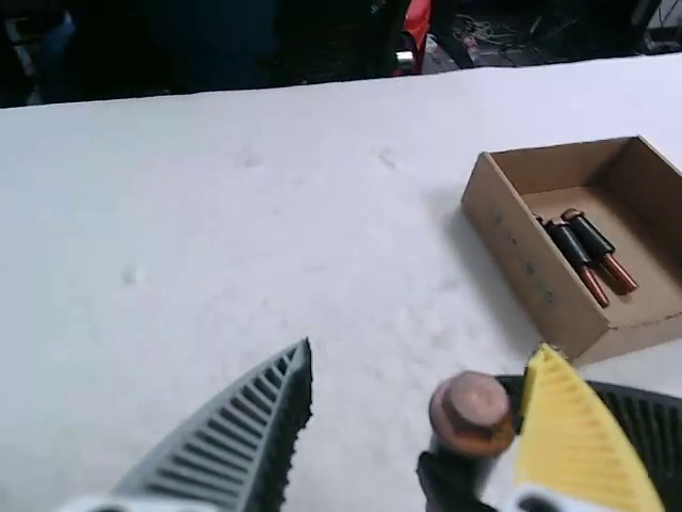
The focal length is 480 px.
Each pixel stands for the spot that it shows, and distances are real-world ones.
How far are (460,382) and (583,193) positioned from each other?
35.1 centimetres

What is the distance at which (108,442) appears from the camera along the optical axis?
246mm

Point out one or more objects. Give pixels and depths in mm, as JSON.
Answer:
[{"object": "copper bolt", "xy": [471, 411], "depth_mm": 114}]

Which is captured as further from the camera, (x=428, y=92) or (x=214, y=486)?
(x=428, y=92)

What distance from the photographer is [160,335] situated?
28.9 cm

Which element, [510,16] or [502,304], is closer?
[502,304]

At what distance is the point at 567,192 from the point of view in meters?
0.411

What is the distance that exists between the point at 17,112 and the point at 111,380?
288 millimetres

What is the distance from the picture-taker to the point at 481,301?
1.072 ft

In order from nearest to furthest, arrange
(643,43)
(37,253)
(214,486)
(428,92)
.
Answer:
(214,486) < (37,253) < (428,92) < (643,43)

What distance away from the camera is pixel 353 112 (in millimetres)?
464

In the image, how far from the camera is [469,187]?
370mm

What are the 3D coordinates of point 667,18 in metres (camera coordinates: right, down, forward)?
(1.565, -1.151, 2.292)

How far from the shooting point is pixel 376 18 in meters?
0.737

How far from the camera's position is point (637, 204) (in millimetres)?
397

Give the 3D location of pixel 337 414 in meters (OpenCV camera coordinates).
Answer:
(-0.003, 0.086, 0.266)

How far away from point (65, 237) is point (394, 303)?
9.06 inches

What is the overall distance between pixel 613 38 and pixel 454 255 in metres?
2.317
